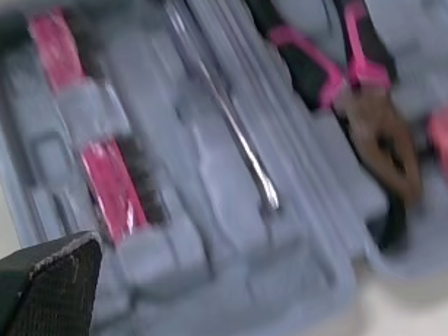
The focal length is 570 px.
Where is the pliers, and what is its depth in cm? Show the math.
Pixel: (353, 91)
Edge pixels: (296, 91), (384, 45)
Span in the image = sqrt((384 - 296)^2 + (91 - 45)^2) = 99 px
Physical span ≈ 4.7 cm
Distance from the camera = focal length * physical span / span in the image = 570 * 4.7 / 99 = 27.1 cm
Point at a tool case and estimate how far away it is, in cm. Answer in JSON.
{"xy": [202, 292], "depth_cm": 23.4}
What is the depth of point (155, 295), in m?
0.233
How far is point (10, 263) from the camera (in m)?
0.078
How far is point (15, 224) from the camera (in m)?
0.242
